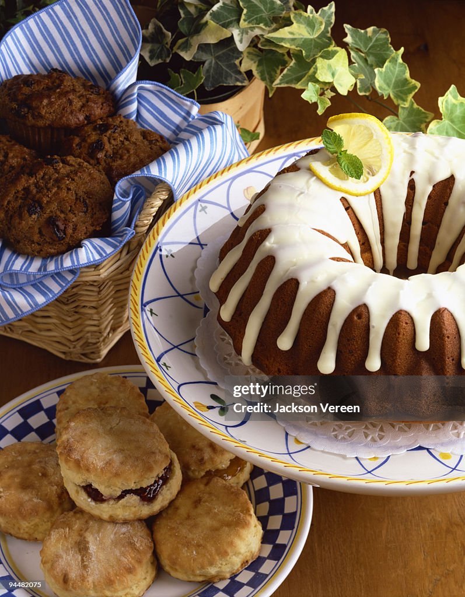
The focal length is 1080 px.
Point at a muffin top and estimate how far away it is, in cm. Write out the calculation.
Pixel: (115, 146)
Opposite edges: (64, 144), (169, 148)
Apparent size = sqrt((169 - 64)^2 + (148 - 144)^2) = 105 px
Actual size: about 7.2 cm
Depth = focal length * actual size / apparent size = 1080 * 7.2 / 105 = 74.1 cm
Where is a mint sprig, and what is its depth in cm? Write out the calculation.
Pixel: (342, 154)
Opposite edges: (323, 130), (360, 178)
Apparent size = sqrt((360 - 323)^2 + (178 - 130)^2) = 61 px
Actual size: about 3.6 cm
Depth = focal length * actual size / apparent size = 1080 * 3.6 / 61 = 63.7 cm
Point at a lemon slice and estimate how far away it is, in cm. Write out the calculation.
Pixel: (362, 147)
Opposite edges: (336, 190), (376, 118)
Apparent size = sqrt((376 - 336)^2 + (190 - 118)^2) = 82 px
Actual size: about 5.0 cm
Depth = focal length * actual size / apparent size = 1080 * 5.0 / 82 = 65.9 cm
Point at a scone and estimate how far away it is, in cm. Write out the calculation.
Pixel: (118, 464)
Opposite edges: (65, 427), (169, 502)
Apparent size = sqrt((169 - 65)^2 + (502 - 427)^2) = 128 px
Actual size: about 7.6 cm
Depth = focal length * actual size / apparent size = 1080 * 7.6 / 128 = 64.1 cm
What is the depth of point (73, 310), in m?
0.72
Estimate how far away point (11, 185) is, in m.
0.71
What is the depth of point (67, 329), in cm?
73.8
